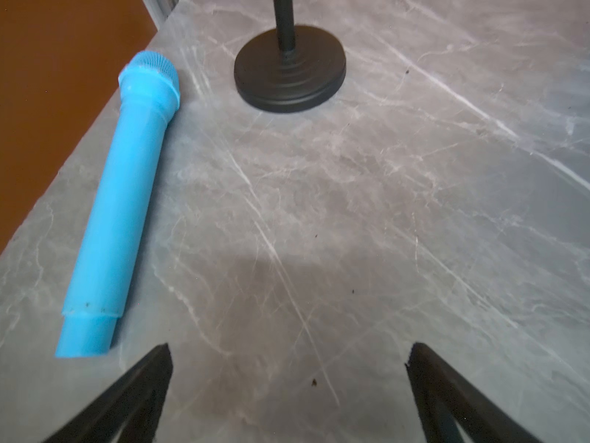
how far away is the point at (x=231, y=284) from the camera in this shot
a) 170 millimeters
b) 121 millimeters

a) 170 millimeters

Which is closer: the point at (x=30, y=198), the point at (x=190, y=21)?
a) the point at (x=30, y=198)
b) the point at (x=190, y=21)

a) the point at (x=30, y=198)

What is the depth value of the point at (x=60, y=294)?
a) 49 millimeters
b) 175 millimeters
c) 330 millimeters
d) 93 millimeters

b) 175 millimeters

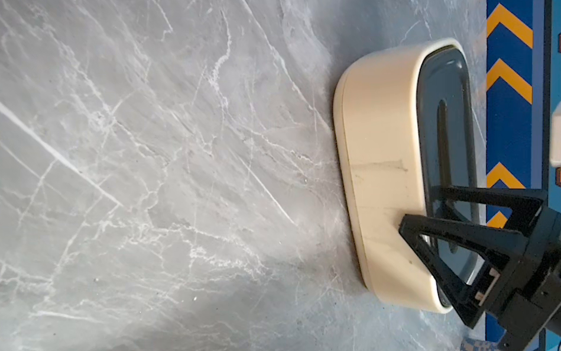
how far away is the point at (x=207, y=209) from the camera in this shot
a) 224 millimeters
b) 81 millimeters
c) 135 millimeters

a) 224 millimeters

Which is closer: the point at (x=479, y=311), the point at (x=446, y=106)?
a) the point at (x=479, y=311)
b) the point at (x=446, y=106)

a) the point at (x=479, y=311)

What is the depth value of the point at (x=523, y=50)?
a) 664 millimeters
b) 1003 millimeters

a) 664 millimeters

